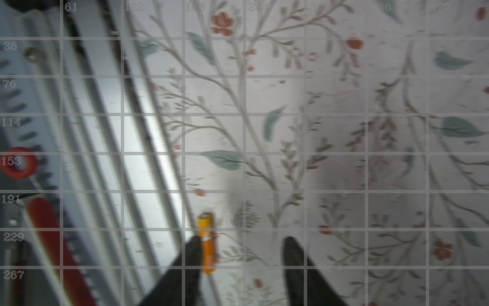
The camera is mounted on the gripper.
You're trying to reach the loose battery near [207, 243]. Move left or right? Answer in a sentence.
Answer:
That's left.
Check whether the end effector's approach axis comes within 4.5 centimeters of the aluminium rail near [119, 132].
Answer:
no
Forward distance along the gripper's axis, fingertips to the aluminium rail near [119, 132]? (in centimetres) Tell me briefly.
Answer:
6.9 centimeters more.
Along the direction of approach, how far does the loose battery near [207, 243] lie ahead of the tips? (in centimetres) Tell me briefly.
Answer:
Looks like 3.0 centimeters.
